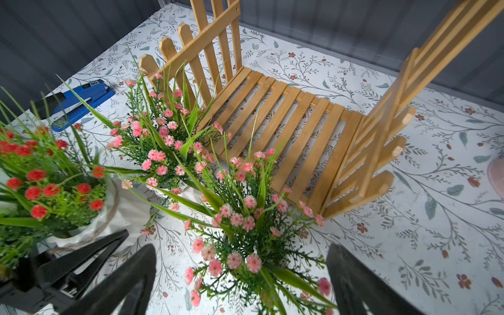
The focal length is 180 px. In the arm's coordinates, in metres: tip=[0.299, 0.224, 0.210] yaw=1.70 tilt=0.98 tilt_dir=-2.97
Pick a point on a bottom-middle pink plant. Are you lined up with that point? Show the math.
Bottom-middle pink plant: pixel (237, 218)
Going straight down, the gripper lands at: (249, 257)
Gap right in the picture: about -0.011 m
Gap up in the picture: about 0.026 m
Picture right, in the arm's axes = (cos(yaw), sin(yaw)) = (cos(1.70), sin(1.70)) = (-0.129, 0.992)
Picture up, in the arm's axes = (-sin(yaw), cos(yaw)) = (-0.992, -0.129)
Move = gap right * picture right + gap up * picture up = -0.011 * (-0.129, 0.992) + 0.026 * (-0.992, -0.129) = (-0.024, -0.014) m
New position = tip + move = (0.299, 0.224) + (-0.024, -0.014) = (0.275, 0.210) m
Distance to move = sqrt((-0.024)^2 + (-0.014)^2) = 0.028 m
Lined up (within 0.02 m)? 0.028 >= 0.02, so no
